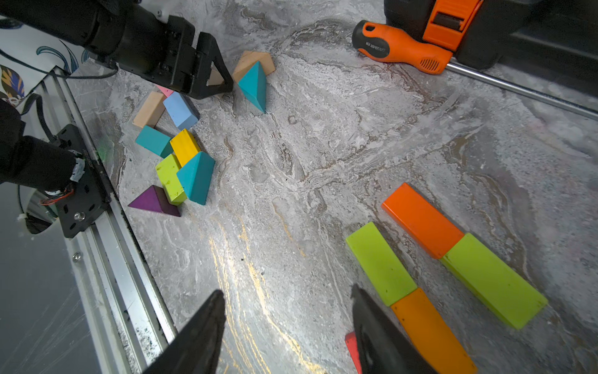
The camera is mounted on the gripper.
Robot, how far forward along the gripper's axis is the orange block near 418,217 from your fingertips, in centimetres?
9.1

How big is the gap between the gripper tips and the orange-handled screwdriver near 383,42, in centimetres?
26.3

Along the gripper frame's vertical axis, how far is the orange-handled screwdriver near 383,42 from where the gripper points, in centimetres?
11.5 up

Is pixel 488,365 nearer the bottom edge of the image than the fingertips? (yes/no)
Yes

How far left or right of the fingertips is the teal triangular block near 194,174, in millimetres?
113 left

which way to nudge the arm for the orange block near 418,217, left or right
right

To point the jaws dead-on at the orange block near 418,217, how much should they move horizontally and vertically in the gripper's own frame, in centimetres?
11.3 right and 2.0 down

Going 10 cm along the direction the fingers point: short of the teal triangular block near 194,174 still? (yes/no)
Yes

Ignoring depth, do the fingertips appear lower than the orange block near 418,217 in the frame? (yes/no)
Yes

